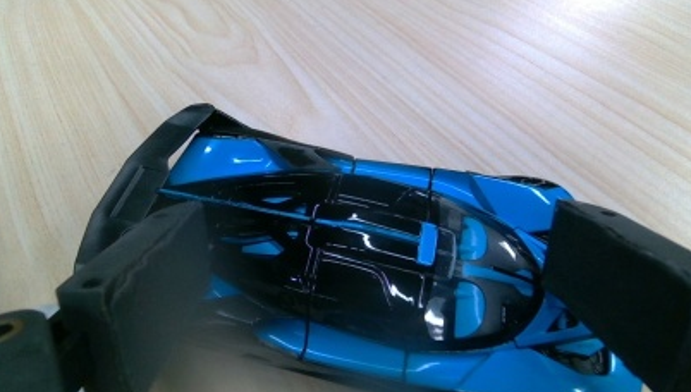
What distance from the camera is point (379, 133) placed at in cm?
15.6

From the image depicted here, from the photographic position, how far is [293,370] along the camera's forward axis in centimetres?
10.2

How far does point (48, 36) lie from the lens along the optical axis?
20.1 centimetres

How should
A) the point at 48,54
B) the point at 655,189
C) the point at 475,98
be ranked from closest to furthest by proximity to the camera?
the point at 655,189
the point at 475,98
the point at 48,54

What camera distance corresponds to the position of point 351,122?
0.160m

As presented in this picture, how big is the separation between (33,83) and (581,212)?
0.235 meters

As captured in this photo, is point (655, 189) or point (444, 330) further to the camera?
point (655, 189)

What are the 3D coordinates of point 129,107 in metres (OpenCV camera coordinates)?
(-0.099, -0.041, 0.168)

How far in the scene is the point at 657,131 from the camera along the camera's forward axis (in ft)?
0.506

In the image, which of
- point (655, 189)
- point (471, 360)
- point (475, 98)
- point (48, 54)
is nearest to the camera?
point (471, 360)

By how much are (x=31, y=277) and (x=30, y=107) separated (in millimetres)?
93

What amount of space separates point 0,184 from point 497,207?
0.186 metres

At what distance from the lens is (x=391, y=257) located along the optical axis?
89 mm

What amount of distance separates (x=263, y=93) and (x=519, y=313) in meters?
0.136

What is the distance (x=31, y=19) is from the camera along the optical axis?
0.211 meters

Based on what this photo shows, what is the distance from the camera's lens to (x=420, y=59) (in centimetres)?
18.3

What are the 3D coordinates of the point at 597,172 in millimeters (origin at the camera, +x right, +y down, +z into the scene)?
(96, -9, 143)

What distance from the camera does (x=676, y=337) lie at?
0.200 feet

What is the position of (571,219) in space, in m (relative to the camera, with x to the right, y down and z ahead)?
(0.048, 0.005, 0.080)

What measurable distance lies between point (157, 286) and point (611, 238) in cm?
8.2

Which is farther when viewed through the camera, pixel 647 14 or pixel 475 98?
pixel 647 14

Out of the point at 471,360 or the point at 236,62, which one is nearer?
the point at 471,360

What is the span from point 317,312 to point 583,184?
0.373 feet
